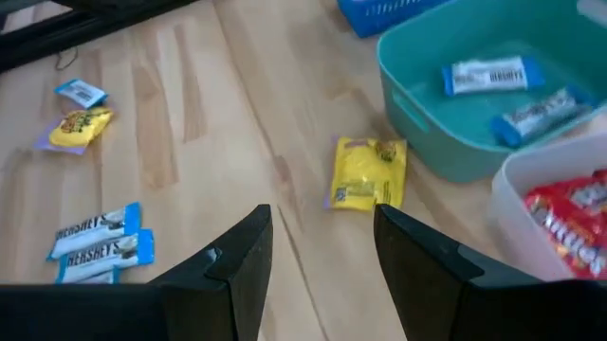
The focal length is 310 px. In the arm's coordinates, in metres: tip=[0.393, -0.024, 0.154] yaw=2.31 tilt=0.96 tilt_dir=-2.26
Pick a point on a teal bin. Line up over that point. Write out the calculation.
Teal bin: at (470, 28)
Where the gripper would land: (355, 302)
Gap right in the picture ≈ 0.140 m
Gap up in the picture ≈ 0.240 m
Picture right, in the arm's axes = (cos(yaw), sin(yaw)) = (cos(2.31), sin(2.31)) = (-0.674, 0.739)
Picture up, in the arm's axes = (-sin(yaw), cos(yaw)) = (-0.739, -0.674)
Move = gap right × picture right + gap up × picture up = 0.140 × (-0.674, 0.739) + 0.240 × (-0.739, -0.674) = (-0.272, -0.058) m
Target = tip + move = (0.393, -0.024) + (-0.272, -0.058) = (0.121, -0.082) m
Distance to move = √((-0.272)² + (-0.058)²) = 0.278 m
Already lined up (within 0.02 m)? 0.278 ≥ 0.02, so no
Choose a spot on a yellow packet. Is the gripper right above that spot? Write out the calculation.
Yellow packet: at (367, 184)
Where the gripper would land: (355, 302)
Gap right in the picture ≈ 0.020 m
Gap up in the picture ≈ 0.092 m
Picture right, in the arm's axes = (cos(yaw), sin(yaw)) = (cos(2.31), sin(2.31)) = (-0.674, 0.739)
Picture up, in the arm's axes = (-sin(yaw), cos(yaw)) = (-0.739, -0.674)
Move = gap right × picture right + gap up × picture up = 0.020 × (-0.674, 0.739) + 0.092 × (-0.739, -0.674) = (-0.081, -0.047) m
Target = tip + move = (0.393, -0.024) + (-0.081, -0.047) = (0.312, -0.071) m
Distance to move = √((-0.081)² + (-0.047)²) = 0.094 m
Lined up (within 0.02 m)? 0.094 ≥ 0.02, so no
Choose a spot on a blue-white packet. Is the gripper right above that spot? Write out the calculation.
Blue-white packet: at (506, 74)
Where the gripper would land: (355, 302)
Gap right in the picture ≈ 0.167 m
Gap up in the picture ≈ 0.197 m
Picture right, in the arm's axes = (cos(yaw), sin(yaw)) = (cos(2.31), sin(2.31)) = (-0.674, 0.739)
Picture up, in the arm's axes = (-sin(yaw), cos(yaw)) = (-0.739, -0.674)
Move = gap right × picture right + gap up × picture up = 0.167 × (-0.674, 0.739) + 0.197 × (-0.739, -0.674) = (-0.258, -0.009) m
Target = tip + move = (0.393, -0.024) + (-0.258, -0.009) = (0.135, -0.033) m
Distance to move = √((-0.258)² + (-0.009)²) = 0.258 m
Lined up (within 0.02 m)? 0.258 ≥ 0.02, so no
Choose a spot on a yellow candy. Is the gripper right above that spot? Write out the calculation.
Yellow candy: at (82, 123)
Where the gripper would land: (355, 302)
Gap right in the picture ≈ -0.300 m
Gap up in the picture ≈ 0.202 m
Picture right, in the arm's axes = (cos(yaw), sin(yaw)) = (cos(2.31), sin(2.31)) = (-0.674, 0.739)
Picture up, in the arm's axes = (-sin(yaw), cos(yaw)) = (-0.739, -0.674)
Move = gap right × picture right + gap up × picture up = -0.300 × (-0.674, 0.739) + 0.202 × (-0.739, -0.674) = (0.053, -0.358) m
Target = tip + move = (0.393, -0.024) + (0.053, -0.358) = (0.446, -0.382) m
Distance to move = √(0.053² + (-0.358)²) = 0.362 m
Lined up (within 0.02 m)? 0.362 ≥ 0.02, so no
